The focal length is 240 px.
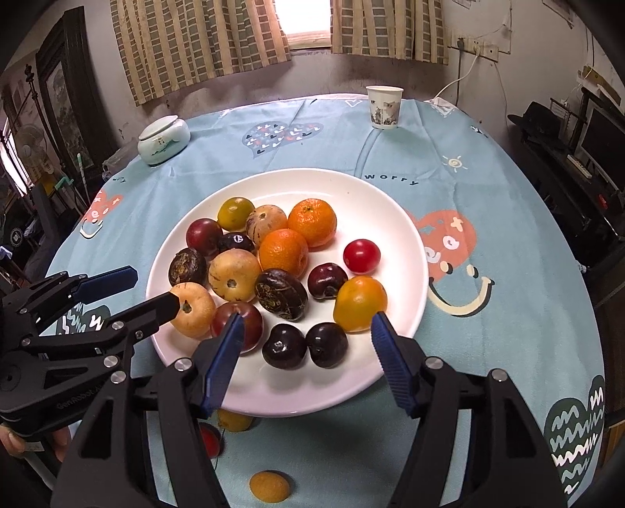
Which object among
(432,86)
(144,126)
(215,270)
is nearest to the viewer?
(215,270)

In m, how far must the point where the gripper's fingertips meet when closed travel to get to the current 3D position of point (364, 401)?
0.081

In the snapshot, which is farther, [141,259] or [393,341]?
[141,259]

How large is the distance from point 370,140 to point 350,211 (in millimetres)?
201

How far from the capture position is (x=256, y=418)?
0.486 feet

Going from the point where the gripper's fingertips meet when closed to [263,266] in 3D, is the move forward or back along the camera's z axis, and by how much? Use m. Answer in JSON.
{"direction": "forward", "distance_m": 0.061}

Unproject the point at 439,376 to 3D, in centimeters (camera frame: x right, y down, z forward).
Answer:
(4.4, 4.1, 6.5)

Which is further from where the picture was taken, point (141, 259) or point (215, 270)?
point (141, 259)

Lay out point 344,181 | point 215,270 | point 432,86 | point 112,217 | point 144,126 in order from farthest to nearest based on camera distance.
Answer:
point 144,126 → point 432,86 → point 112,217 → point 344,181 → point 215,270

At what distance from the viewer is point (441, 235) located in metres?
0.228

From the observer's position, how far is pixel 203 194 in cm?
33.3

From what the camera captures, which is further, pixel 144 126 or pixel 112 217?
pixel 144 126

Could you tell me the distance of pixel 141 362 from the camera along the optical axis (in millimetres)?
178

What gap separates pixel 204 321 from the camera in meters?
0.173

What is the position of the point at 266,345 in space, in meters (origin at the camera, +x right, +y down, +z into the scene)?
(-0.030, 0.063, 0.159)

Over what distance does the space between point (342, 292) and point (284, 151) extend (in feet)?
1.000

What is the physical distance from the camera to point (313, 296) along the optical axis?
193 mm

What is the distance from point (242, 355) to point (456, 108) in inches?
27.34

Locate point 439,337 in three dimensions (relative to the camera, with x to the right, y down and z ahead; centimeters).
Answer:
(10.6, 6.7, 16.7)

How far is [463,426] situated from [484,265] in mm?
155

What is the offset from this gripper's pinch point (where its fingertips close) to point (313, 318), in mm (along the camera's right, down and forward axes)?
(2, 14, 61)

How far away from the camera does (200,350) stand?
8.5 cm

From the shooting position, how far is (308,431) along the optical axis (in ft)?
0.455

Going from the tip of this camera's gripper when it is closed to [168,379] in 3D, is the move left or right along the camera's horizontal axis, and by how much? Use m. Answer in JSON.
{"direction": "left", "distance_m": 0.048}

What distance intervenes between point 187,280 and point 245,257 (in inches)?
2.48

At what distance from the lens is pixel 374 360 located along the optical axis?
0.479ft

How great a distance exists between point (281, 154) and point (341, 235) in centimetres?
21.8
